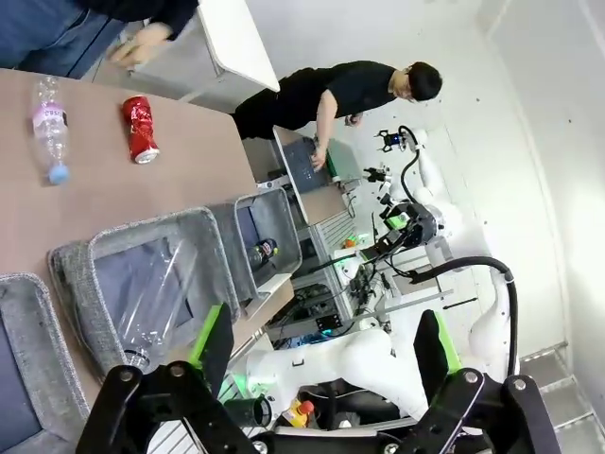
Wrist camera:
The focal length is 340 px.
Q: In this picture, how far from the camera is the spot at (466, 78)?
A. 398 centimetres
B. 278 centimetres
A: B.
Q: Report the depth value at the spot at (576, 352).
A. 404 centimetres
B. 610 centimetres
C. 177 centimetres
D. 267 centimetres
A: D.
Q: Work out how far the spot at (165, 176) is from the camera's viewpoint.
A. 103 centimetres
B. 67 centimetres
C. 43 centimetres
A: B.
Q: Quick one: the spot at (551, 85) or the spot at (74, 62), which is farther out from the camera?
A. the spot at (74, 62)
B. the spot at (551, 85)
A: B.
Q: What's the distance from my viewpoint to the spot at (338, 308)?
A. 204 centimetres
B. 108 centimetres
C. 58 centimetres
D. 383 centimetres
A: A.
Q: How far back from the lens is the spot at (292, 424)?
A. 95 centimetres
B. 49 centimetres
A: A.
